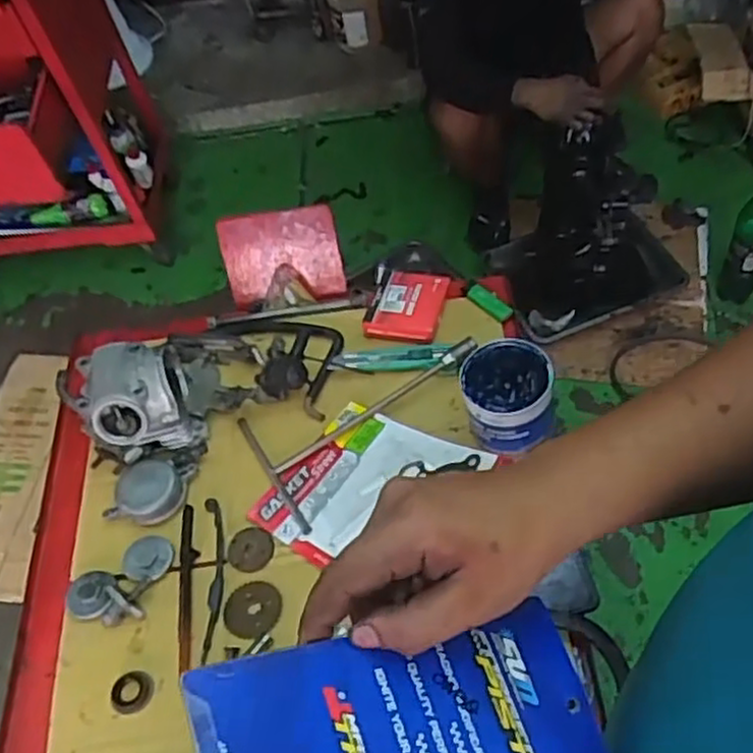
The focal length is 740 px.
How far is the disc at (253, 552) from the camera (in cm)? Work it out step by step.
Opposite edges: (227, 548), (274, 548)
Actual size: about 5.2 cm
Size in the image = 274 - 227 = 47 px
Depth = focal length * actual size / size in the image = 740 * 5.2 / 47 = 81.9 cm
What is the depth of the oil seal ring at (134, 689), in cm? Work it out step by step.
Opposite edges: (109, 692), (152, 692)
Actual size: about 4.3 cm
Size in the image = 152 - 109 = 43 px
Depth = focal length * actual size / size in the image = 740 * 4.3 / 43 = 74.0 cm
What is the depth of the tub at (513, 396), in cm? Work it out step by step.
Opposite edges: (507, 338), (507, 454)
Actual size: about 13.2 cm
Size in the image = 454 - 338 = 116 px
Depth = focal length * actual size / size in the image = 740 * 13.2 / 116 = 84.2 cm
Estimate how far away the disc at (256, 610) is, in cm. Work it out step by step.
Opposite edges: (223, 610), (282, 610)
Actual size: about 6.2 cm
Size in the image = 282 - 223 = 59 px
Depth = focal length * actual size / size in the image = 740 * 6.2 / 59 = 77.8 cm
